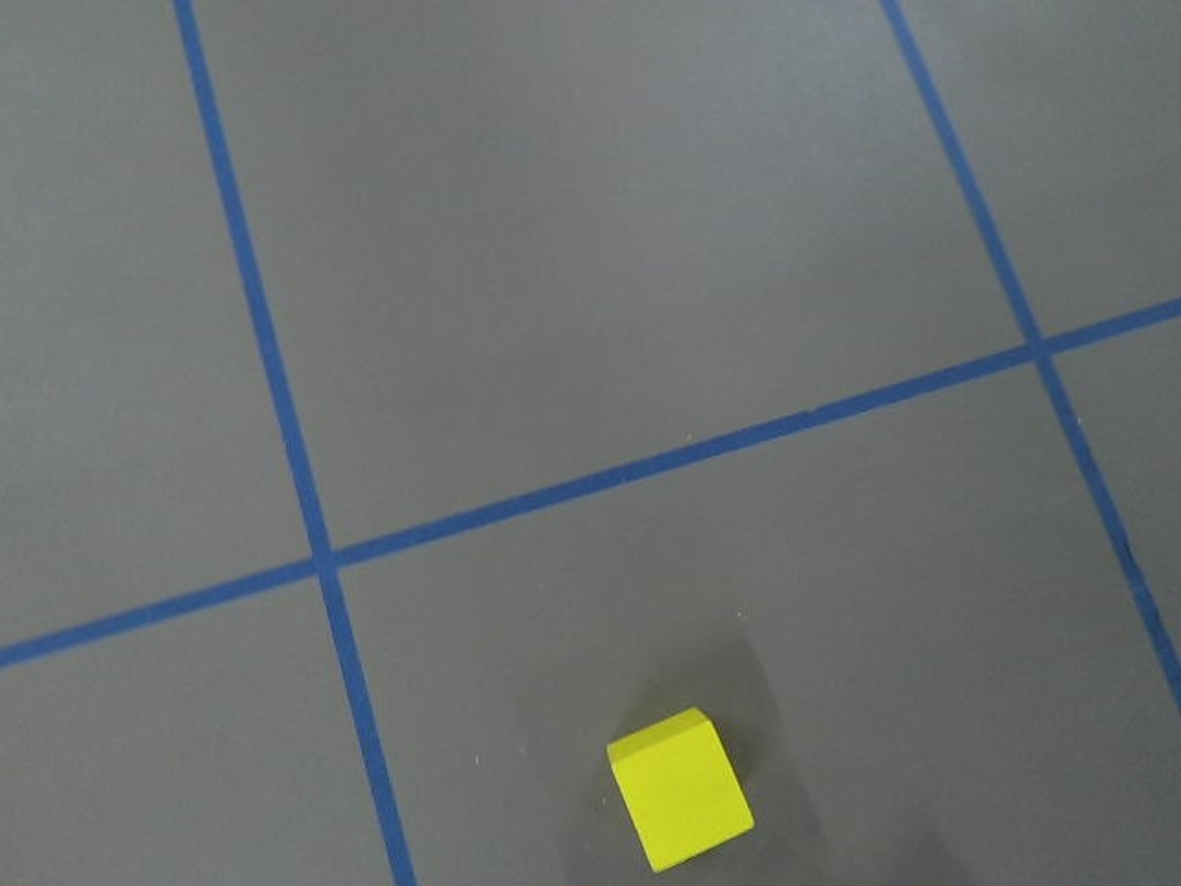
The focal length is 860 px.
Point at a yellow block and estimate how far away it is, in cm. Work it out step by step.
Pixel: (674, 774)
Edges: (628, 810), (730, 766)
Span in the image = √((730 - 628)² + (810 - 766)²) = 111 px
Real span ≈ 4.9 cm
Depth = focal length · real span / span in the image = 860 · 4.9 / 111 = 38.0 cm
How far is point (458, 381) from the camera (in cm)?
46.2
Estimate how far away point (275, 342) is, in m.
0.46
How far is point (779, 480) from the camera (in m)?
0.46
